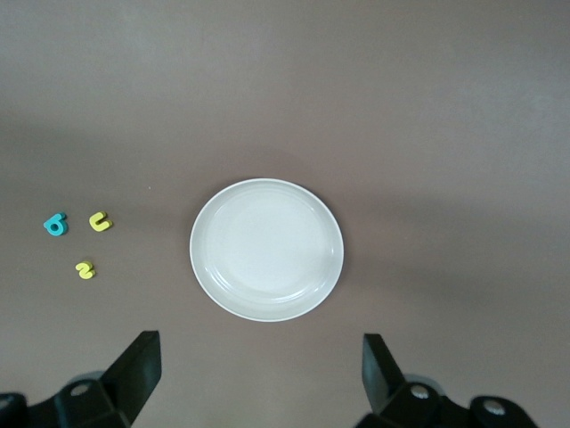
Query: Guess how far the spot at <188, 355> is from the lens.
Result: Roughly 52.8 centimetres.
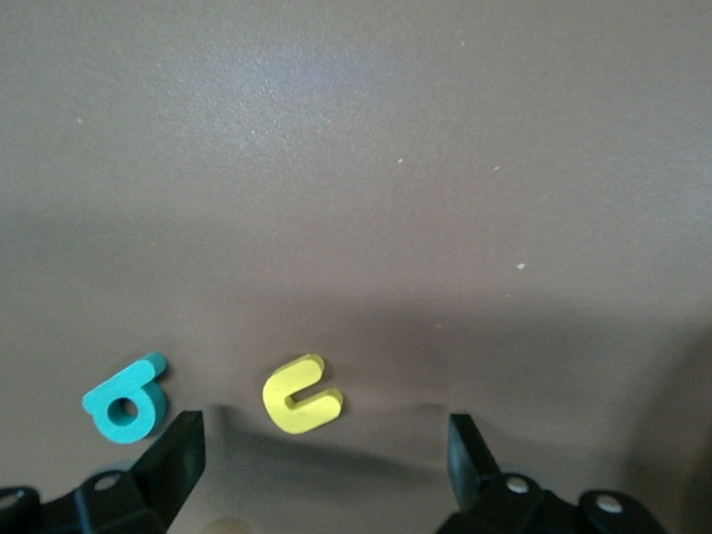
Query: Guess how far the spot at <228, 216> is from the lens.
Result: Roughly 15.1 centimetres.
